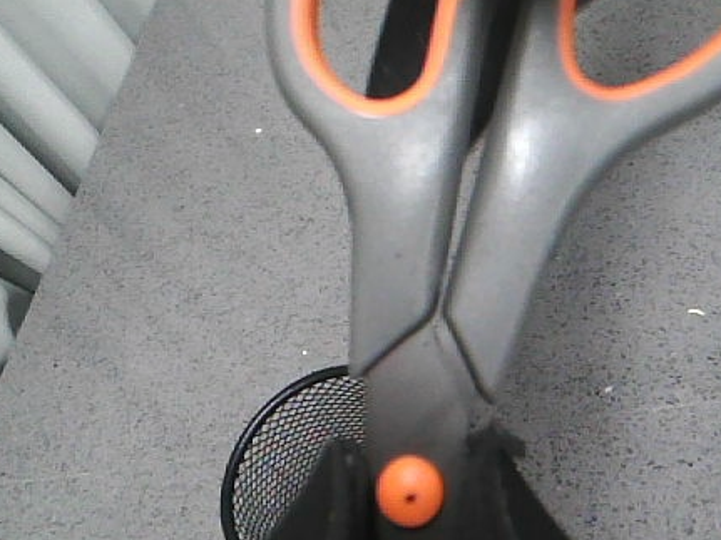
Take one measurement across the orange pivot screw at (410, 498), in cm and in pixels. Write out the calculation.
Physical size ≈ 1.0 cm
Endpoints: (410, 455), (410, 527)
Apparent size = 527 - 455 = 72 px
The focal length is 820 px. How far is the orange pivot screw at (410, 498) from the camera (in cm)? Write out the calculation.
Distance = focal length · physical size / apparent size = 820 · 1.0 / 72 = 11.4 cm
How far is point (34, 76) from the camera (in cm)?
65.5
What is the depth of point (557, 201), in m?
0.120
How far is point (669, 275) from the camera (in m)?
0.419
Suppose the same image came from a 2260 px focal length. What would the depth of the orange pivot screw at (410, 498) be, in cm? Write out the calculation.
Distance = focal length · physical size / apparent size = 2260 · 1.0 / 72 = 31.4 cm
